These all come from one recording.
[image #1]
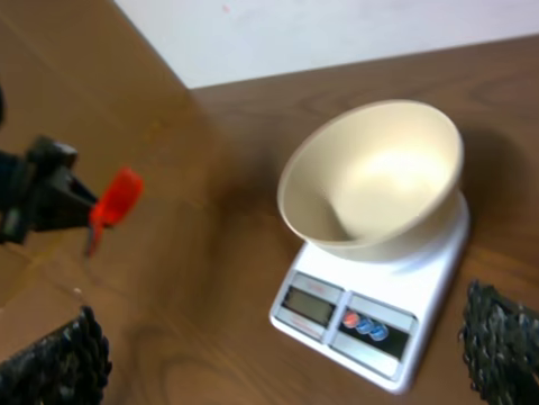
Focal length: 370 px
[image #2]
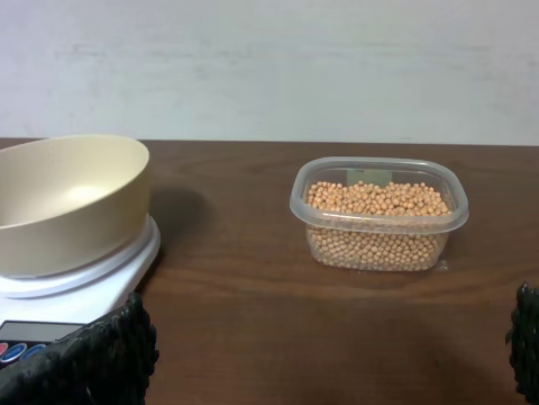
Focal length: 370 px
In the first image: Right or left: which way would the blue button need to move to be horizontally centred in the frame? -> Left
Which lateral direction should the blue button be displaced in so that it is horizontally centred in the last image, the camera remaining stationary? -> Right
